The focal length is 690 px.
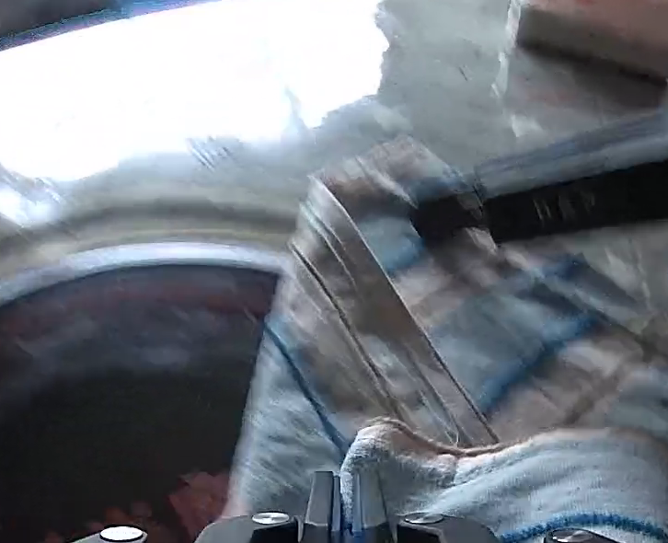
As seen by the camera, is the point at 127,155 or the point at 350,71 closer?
the point at 127,155

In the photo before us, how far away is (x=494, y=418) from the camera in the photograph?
200 mm

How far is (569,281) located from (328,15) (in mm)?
278

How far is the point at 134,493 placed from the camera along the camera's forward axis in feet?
0.587

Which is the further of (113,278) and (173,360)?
(113,278)

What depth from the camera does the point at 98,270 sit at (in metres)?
0.244

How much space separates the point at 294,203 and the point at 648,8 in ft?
0.990

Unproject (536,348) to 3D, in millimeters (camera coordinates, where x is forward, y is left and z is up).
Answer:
(221, -68, -25)

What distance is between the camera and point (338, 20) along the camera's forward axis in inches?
17.14

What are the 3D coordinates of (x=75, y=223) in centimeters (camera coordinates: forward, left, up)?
(26.2, 10.4, 2.0)

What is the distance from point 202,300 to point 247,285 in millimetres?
17

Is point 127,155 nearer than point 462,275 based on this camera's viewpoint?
No

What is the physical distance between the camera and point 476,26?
0.453 metres

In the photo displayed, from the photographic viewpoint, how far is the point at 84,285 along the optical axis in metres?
0.237

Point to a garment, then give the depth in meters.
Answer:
(524,375), 0.214 meters

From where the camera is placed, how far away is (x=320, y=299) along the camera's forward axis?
0.233 metres

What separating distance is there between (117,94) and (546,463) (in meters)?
0.286

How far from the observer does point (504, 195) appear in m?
0.178
